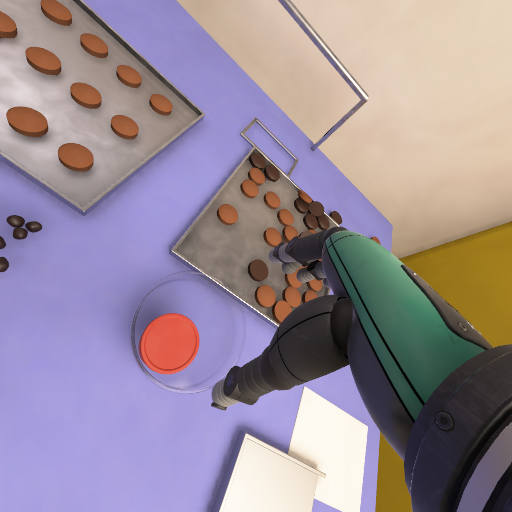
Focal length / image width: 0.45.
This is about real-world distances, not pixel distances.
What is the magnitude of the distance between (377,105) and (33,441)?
1.465m

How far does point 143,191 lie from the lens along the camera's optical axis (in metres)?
0.580

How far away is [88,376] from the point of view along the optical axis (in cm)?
41.1

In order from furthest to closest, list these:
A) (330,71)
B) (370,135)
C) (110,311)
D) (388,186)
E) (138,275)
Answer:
(388,186)
(370,135)
(330,71)
(138,275)
(110,311)

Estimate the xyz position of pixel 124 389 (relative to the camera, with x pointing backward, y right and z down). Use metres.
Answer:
(-0.432, -0.233, 0.237)

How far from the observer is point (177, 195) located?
2.058 ft

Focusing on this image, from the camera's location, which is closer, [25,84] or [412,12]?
[25,84]

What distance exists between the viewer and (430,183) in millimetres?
1236

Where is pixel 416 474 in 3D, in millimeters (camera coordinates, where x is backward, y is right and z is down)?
(-54, 36, 48)

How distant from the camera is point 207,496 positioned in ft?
1.458

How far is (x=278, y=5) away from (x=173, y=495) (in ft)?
4.983

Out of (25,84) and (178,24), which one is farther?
(178,24)

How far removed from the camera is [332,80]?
107.4 centimetres

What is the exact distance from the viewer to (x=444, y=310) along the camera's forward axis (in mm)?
79

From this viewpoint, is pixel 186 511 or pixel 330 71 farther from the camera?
pixel 330 71

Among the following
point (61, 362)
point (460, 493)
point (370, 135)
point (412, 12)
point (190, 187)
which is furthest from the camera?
point (370, 135)

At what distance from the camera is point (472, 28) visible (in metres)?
0.826

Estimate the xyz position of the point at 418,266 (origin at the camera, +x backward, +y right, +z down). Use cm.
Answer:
(-150.0, 100.0, 6.5)

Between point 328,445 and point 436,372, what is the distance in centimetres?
72.4

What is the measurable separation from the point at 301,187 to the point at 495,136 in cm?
85.1

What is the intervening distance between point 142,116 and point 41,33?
0.862ft

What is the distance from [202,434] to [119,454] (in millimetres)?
143

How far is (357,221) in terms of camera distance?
1089 mm
